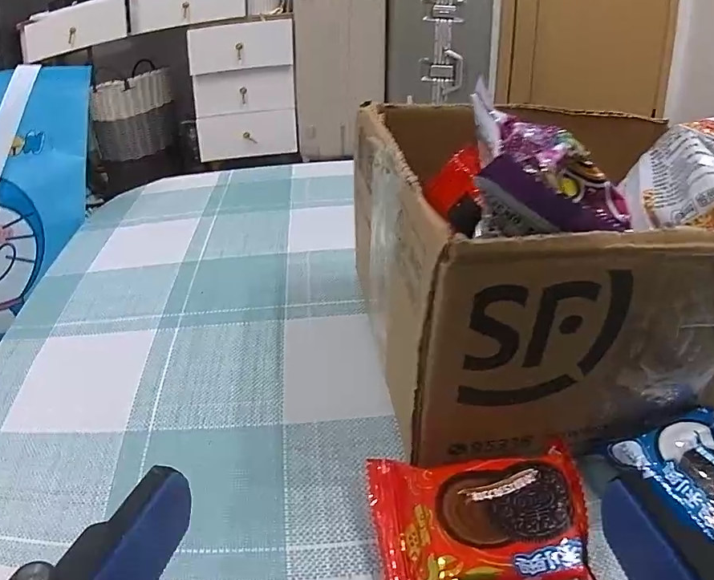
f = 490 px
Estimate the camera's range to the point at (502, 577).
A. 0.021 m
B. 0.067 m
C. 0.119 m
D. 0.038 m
C
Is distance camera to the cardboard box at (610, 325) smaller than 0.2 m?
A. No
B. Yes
B
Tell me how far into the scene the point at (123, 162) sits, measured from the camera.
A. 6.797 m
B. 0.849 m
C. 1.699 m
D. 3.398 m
C
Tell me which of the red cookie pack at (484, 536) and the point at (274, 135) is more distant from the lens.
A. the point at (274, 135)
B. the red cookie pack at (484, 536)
A
